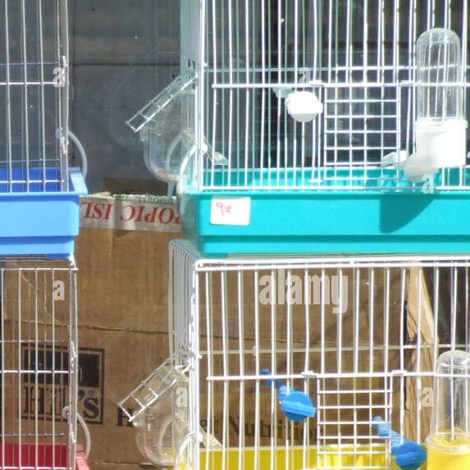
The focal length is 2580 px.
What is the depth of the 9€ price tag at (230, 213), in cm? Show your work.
Opposite edges: (210, 211), (250, 211)
Actual size ≈ 7.2 cm
Size in pixels = 250 - 210 = 40 px
Distance = focal length × actual size / size in pixels = 2580 × 7.2 / 40 = 464.4 cm
